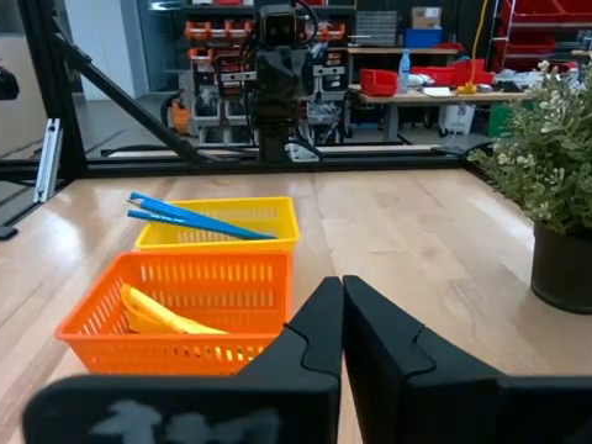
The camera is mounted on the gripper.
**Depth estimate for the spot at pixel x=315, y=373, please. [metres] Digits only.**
0.057

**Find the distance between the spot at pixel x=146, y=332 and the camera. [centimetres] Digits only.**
32.5

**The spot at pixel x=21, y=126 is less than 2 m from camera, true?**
no

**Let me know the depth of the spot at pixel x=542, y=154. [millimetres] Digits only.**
323

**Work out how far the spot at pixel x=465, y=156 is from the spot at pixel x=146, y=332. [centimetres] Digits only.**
65.1

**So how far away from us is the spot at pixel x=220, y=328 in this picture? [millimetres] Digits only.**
351

